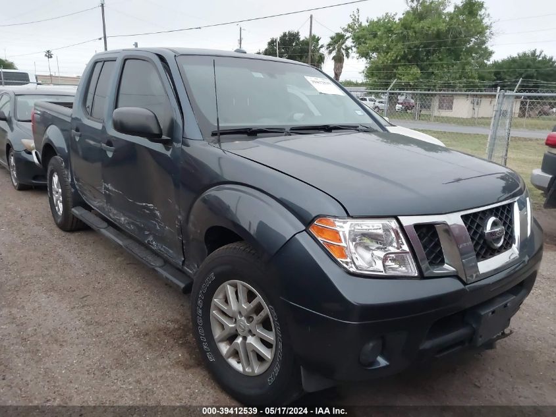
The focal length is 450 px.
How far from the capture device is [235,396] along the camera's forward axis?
7.75 feet

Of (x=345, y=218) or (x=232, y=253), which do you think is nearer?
(x=345, y=218)

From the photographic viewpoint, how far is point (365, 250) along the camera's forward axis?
1.90 meters

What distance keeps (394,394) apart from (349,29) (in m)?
45.8

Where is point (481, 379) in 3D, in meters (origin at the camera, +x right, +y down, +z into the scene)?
(1.22, 1.02, 2.70)

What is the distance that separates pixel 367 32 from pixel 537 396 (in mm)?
44505

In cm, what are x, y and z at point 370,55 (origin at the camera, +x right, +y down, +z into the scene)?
(865, -1429, 4219)

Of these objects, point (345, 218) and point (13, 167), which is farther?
point (13, 167)

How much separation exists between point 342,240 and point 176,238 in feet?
4.44

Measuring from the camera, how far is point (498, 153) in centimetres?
889

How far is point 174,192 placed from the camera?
2787mm

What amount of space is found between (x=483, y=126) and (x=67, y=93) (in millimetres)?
11327

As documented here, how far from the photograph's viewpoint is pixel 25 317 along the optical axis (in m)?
3.28

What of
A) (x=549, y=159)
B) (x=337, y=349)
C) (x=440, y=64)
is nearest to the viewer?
(x=337, y=349)

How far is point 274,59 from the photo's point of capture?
12.2 feet

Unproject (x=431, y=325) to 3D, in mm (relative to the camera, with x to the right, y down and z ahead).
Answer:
(658, 504, 1940)

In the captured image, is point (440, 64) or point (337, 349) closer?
point (337, 349)

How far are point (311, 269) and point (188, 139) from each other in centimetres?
127

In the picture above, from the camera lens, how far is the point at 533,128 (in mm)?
12287

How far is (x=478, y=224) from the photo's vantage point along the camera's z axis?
82.9 inches

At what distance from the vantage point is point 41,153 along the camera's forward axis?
5318 millimetres

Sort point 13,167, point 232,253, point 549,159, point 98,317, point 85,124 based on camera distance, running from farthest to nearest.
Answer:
point 13,167, point 549,159, point 85,124, point 98,317, point 232,253

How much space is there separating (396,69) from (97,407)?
42.3 m
